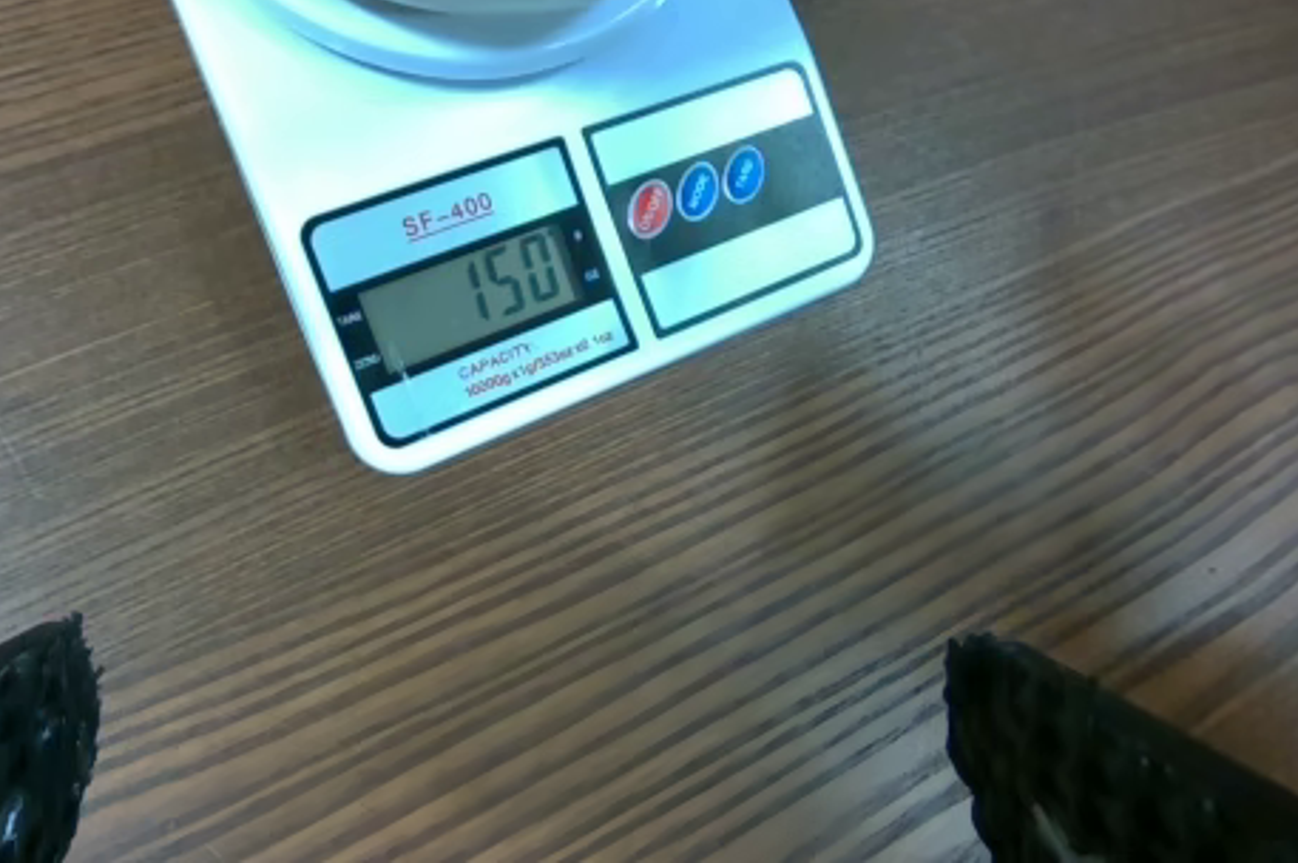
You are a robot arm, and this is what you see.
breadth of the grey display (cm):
1.9
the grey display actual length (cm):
5.0
